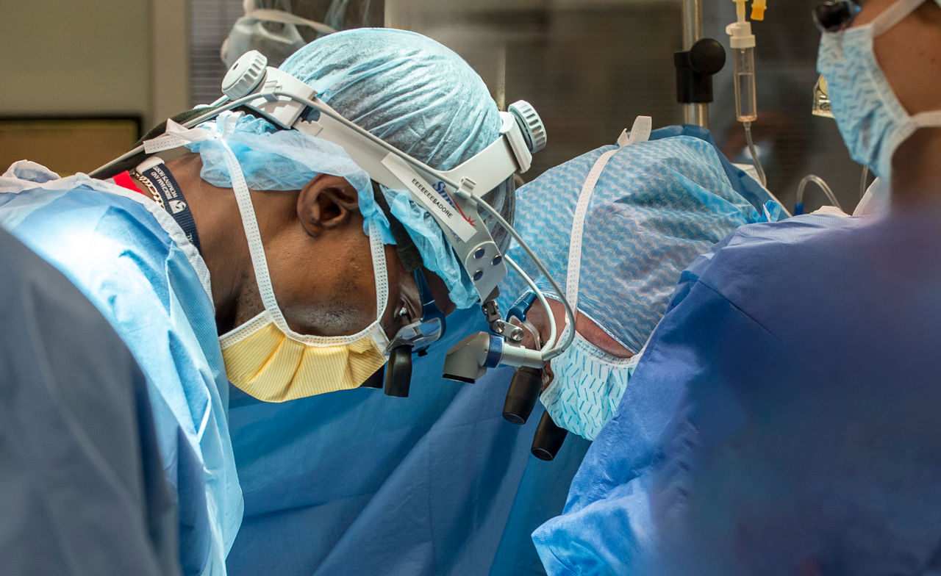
Measured from the camera, the blue face mask @ (587, 387) is 1.3 m away.
The longest visible dimension of the blue surgical cap @ (393, 113) is 0.3 m.
From the camera's viewpoint, the farther of the blue surgical cap @ (393, 113) and the clear plastic tube @ (745, 84) is the clear plastic tube.
The 3D distance between the iv tubing @ (755, 154) and the blue surgical cap @ (393, 113) comes to 0.6 m.
